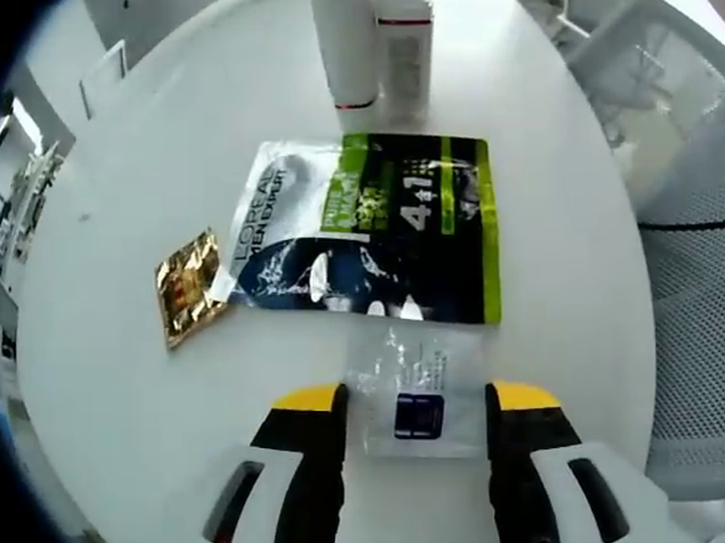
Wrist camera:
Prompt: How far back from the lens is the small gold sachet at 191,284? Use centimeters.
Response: 16.0 cm.

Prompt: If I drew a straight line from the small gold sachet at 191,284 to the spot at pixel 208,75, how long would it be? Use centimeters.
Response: 30.8 cm.

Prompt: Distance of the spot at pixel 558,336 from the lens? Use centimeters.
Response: 11.6 cm.

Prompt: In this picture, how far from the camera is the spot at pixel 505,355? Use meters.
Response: 0.119 m.

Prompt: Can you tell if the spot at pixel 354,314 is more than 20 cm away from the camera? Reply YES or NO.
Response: NO.

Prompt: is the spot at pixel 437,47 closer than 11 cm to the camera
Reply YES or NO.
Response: NO.

